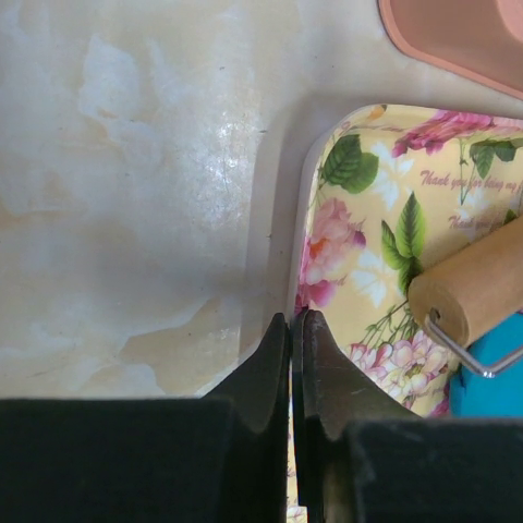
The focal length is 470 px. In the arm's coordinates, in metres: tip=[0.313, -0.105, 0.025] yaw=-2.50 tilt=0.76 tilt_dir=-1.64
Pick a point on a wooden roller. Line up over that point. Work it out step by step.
Wooden roller: pixel (501, 271)
Spot straight below the gripper: (284, 311)
Gap right in the picture ~ 0.082 m
Gap up in the picture ~ 0.006 m
Picture right, in the arm's axes = (cos(yaw), sin(yaw)) = (cos(-2.50), sin(-2.50)) = (-0.801, -0.598)
Picture up, in the arm's axes = (-sin(yaw), cos(yaw)) = (0.598, -0.801)
Move = gap right * picture right + gap up * picture up = 0.082 * (-0.801, -0.598) + 0.006 * (0.598, -0.801) = (-0.062, -0.054) m
Target = tip + move = (0.313, -0.105) + (-0.062, -0.054) = (0.251, -0.159) m
Distance to move = sqrt((-0.062)**2 + (-0.054)**2) = 0.082 m
Lined up before the move (within 0.02 m)? 0.082 >= 0.02, so no
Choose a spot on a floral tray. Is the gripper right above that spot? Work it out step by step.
Floral tray: pixel (425, 174)
Spot straight below the gripper: (284, 311)
Gap right in the picture ~ 0.059 m
Gap up in the picture ~ 0.042 m
Picture right, in the arm's axes = (cos(yaw), sin(yaw)) = (cos(-2.50), sin(-2.50)) = (-0.801, -0.598)
Picture up, in the arm's axes = (-sin(yaw), cos(yaw)) = (0.598, -0.801)
Move = gap right * picture right + gap up * picture up = 0.059 * (-0.801, -0.598) + 0.042 * (0.598, -0.801) = (-0.022, -0.069) m
Target = tip + move = (0.313, -0.105) + (-0.022, -0.069) = (0.291, -0.174) m
Distance to move = sqrt((-0.022)**2 + (-0.069)**2) = 0.072 m
Lined up (within 0.02 m)? 0.072 >= 0.02, so no
